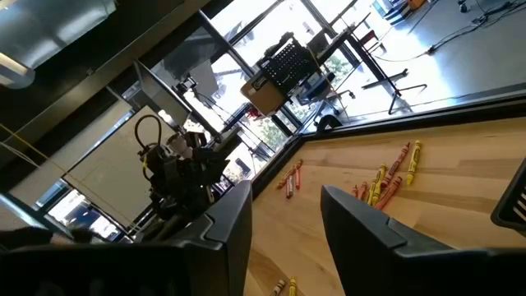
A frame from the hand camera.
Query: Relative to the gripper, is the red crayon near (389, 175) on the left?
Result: No
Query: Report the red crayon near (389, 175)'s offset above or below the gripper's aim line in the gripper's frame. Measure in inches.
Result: 5.0 inches down
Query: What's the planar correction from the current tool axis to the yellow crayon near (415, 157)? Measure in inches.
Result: 8.2 inches right; 3.8 inches down
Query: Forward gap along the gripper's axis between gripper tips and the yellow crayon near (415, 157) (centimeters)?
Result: 26.9 centimeters
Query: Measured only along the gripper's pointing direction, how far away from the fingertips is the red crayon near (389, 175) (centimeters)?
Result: 27.2 centimeters
